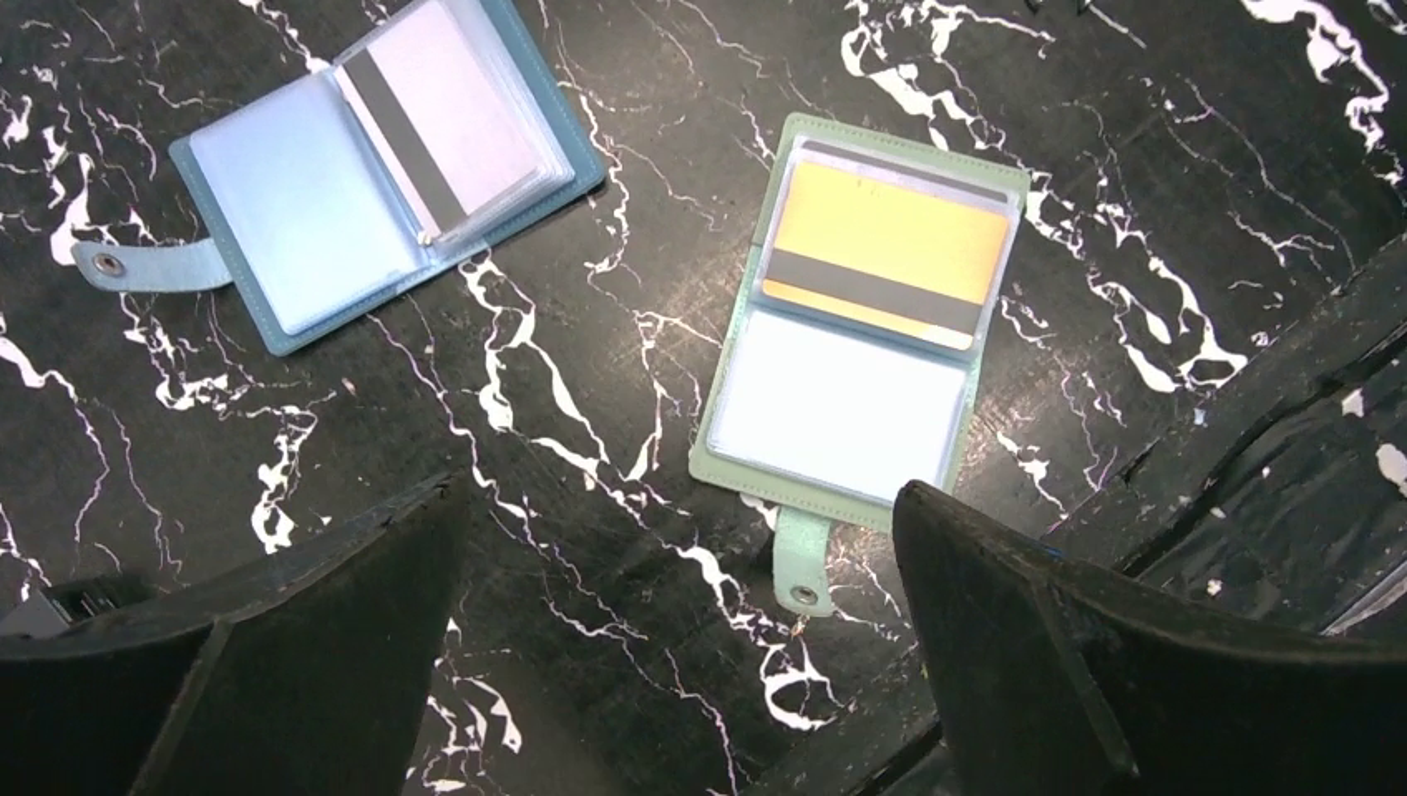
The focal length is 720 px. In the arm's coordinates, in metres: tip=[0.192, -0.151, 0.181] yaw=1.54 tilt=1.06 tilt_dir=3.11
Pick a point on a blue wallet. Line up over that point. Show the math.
Blue wallet: pixel (417, 148)
Where the gripper would land: (684, 515)
Gap right in the image ≈ -0.124 m
Gap up in the image ≈ 0.167 m
Image right, in the arm's axes = (cos(yaw), sin(yaw)) = (cos(1.54), sin(1.54)) = (0.031, 1.000)
Image up, in the arm's axes = (-sin(yaw), cos(yaw)) = (-1.000, 0.031)
Move = gap right * image right + gap up * image up = -0.124 * (0.031, 1.000) + 0.167 * (-1.000, 0.031) = (-0.171, -0.119) m
Target = tip + move = (0.192, -0.151) + (-0.171, -0.119) = (0.021, -0.270) m
Distance to move = sqrt((-0.171)^2 + (-0.119)^2) = 0.208 m
Already lined up (within 0.02 m)? 0.208 >= 0.02, so no
